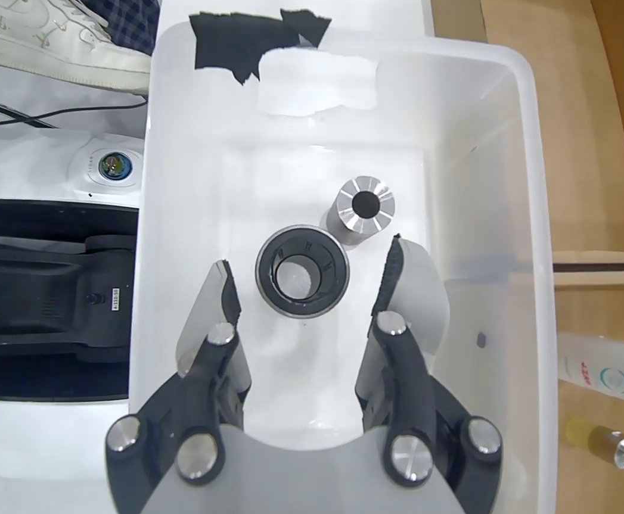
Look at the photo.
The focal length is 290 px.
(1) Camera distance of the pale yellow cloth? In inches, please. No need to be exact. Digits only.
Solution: No pale yellow cloth in this image
(2) Give me the range from the camera to the spot at column 366, row 194. In inches, please. No need to be exact. Digits only.
Solution: 7
